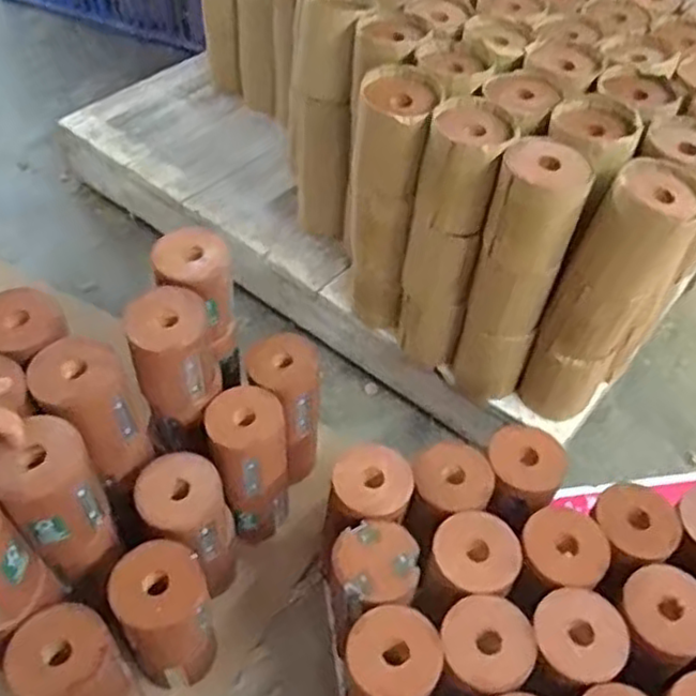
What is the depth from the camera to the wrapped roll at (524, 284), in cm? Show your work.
Edge pixels: (558, 142), (474, 398)
Physical span across the line of sight ~ 29.5 cm
Apparent span = sqrt((558 - 474)**2 + (398 - 142)**2) = 269 px
Focal length ~ 740 px
Distance = focal length * physical span / apparent span = 740 * 29.5 / 269 = 81.2 cm
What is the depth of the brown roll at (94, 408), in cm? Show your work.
Edge pixels: (47, 345), (147, 463)
Physical span across the line of sight ~ 14.5 cm
Apparent span = sqrt((147 - 47)**2 + (463 - 345)**2) = 155 px
Distance = focal length * physical span / apparent span = 740 * 14.5 / 155 = 69.2 cm
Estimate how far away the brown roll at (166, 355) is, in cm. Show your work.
Edge pixels: (156, 287), (193, 422)
Physical span across the line of sight ~ 14.1 cm
Apparent span = sqrt((193 - 156)**2 + (422 - 287)**2) = 140 px
Distance = focal length * physical span / apparent span = 740 * 14.1 / 140 = 74.5 cm
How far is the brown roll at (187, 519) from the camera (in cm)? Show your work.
Edge pixels: (150, 462), (232, 581)
Physical span across the line of sight ~ 14.7 cm
Apparent span = sqrt((232 - 150)**2 + (581 - 462)**2) = 145 px
Distance = focal length * physical span / apparent span = 740 * 14.7 / 145 = 75.0 cm
